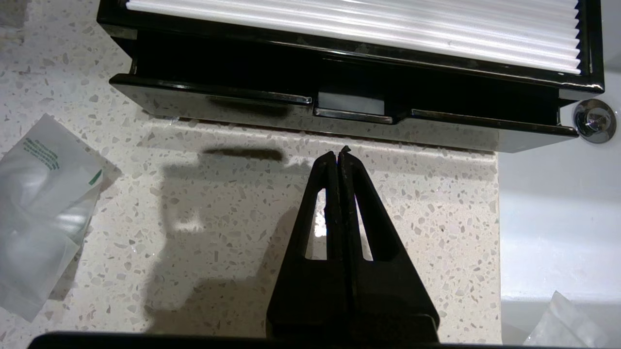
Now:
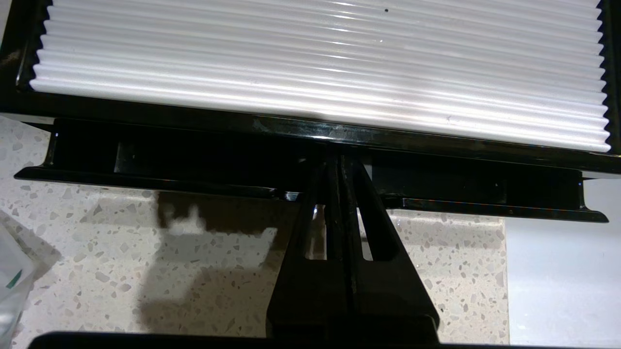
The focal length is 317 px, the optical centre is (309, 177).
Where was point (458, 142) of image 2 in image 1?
[457, 61]
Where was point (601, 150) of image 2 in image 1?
[572, 72]
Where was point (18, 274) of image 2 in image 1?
[98, 173]
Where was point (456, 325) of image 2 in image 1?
[454, 243]
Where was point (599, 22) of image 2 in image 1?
out of view
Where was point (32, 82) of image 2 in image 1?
[127, 4]
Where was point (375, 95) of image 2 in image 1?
[391, 22]
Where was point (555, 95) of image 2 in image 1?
[536, 29]
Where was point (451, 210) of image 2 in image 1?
[451, 120]
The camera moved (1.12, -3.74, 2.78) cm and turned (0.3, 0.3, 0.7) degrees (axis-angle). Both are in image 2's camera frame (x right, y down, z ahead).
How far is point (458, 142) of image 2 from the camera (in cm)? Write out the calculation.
In image 1: (457, 61)
Lens distortion: small
Without the rotation = (457, 61) rotated by (-0.3, -0.3, -0.7) degrees = (453, 61)
Disparity in y = 61 - 142 = -81 px
Pixels from centre = 61 - 177 = -116 px
Depth = (focal length × move down - pixels from centre × move ahead) / disparity = (317 × (-3.74) - (-116) × 2.78) / (-81) = (-1185.58 - (-322.48)) / (-81) = -863.1 / (-81) = 10.7 cm
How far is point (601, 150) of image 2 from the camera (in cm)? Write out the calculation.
In image 1: (572, 72)
Lens distortion: small
Without the rotation = (572, 72) rotated by (-0.3, -0.3, -0.7) degrees = (567, 71)
Disparity in y = 71 - 150 = -79 px
Pixels from centre = 71 - 177 = -106 px
Depth = (focal length × move down - pixels from centre × move ahead) / disparity = (317 × (-3.74) - (-106) × 2.78) / (-79) = (-1185.58 - (-294.68)) / (-79) = -890.9 / (-79) = 11.3 cm
